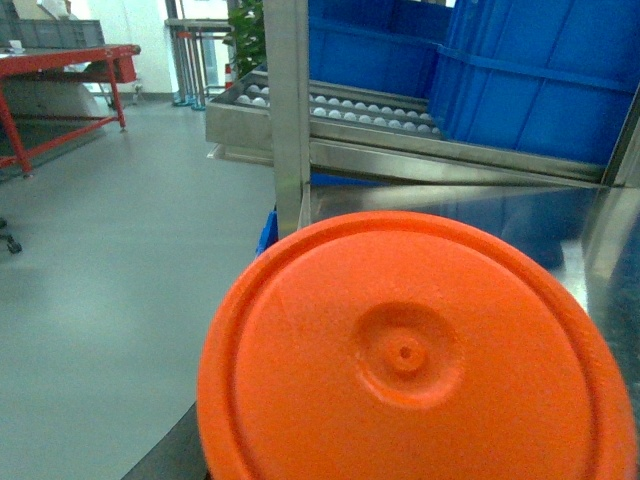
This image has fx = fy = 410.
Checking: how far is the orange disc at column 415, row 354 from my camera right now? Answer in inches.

Measured from the camera, the orange disc at column 415, row 354 is 2.9 inches away.

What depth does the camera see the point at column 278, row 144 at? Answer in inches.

From where the picture was taken, the point at column 278, row 144 is about 27.8 inches away.

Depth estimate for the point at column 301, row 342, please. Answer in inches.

The distance between the camera and the point at column 301, row 342 comes out to 3.0 inches.

